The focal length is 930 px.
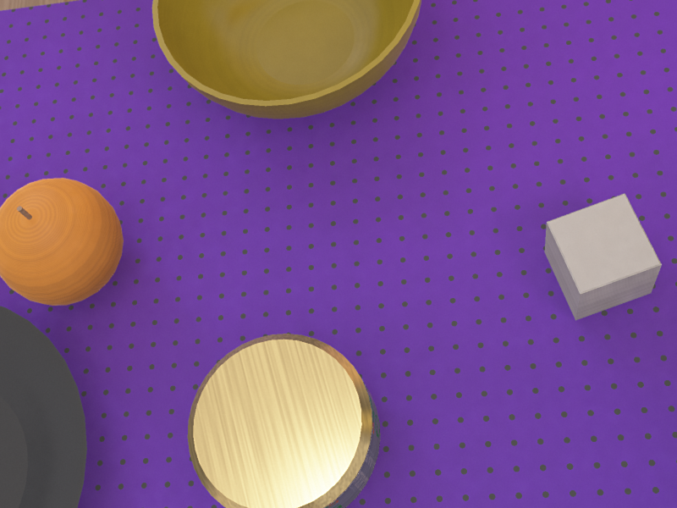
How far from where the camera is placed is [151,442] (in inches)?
18.01

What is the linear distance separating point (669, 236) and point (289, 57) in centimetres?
22.7

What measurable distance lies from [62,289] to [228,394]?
4.04 inches

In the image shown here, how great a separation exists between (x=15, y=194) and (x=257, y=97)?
13.8cm

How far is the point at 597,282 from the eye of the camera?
40.9cm

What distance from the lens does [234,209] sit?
499mm

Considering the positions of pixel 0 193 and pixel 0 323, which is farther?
pixel 0 193

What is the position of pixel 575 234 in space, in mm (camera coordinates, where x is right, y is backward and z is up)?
(107, -419, 9)

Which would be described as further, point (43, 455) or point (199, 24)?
point (199, 24)

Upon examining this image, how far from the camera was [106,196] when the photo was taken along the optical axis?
1.695 feet

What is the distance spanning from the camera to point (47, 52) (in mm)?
563

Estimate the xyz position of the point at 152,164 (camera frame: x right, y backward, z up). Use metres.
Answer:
(-0.104, -0.519, 0.050)

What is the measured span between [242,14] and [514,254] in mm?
213

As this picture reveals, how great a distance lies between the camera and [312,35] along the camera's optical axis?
1.733ft

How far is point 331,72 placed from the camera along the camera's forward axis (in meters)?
0.516

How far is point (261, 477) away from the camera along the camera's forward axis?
0.405 meters

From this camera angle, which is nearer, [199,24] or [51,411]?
[51,411]
